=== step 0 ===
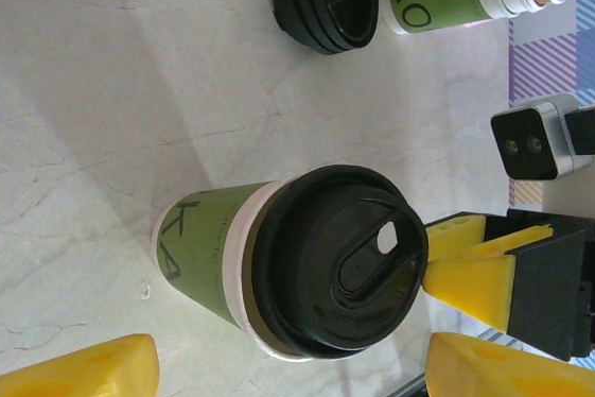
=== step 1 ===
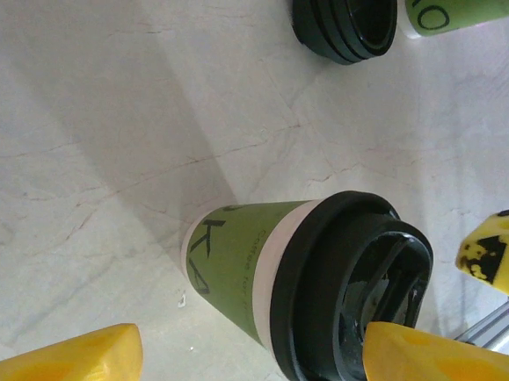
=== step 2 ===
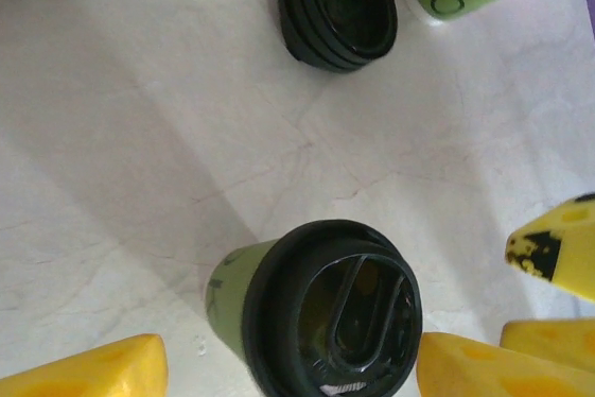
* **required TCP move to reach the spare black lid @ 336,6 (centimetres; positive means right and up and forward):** [4, 7, 26]
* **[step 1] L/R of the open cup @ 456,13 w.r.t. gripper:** right
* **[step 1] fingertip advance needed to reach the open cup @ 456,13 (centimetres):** 28
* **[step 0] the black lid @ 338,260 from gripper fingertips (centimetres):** 8
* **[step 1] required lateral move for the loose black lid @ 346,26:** right
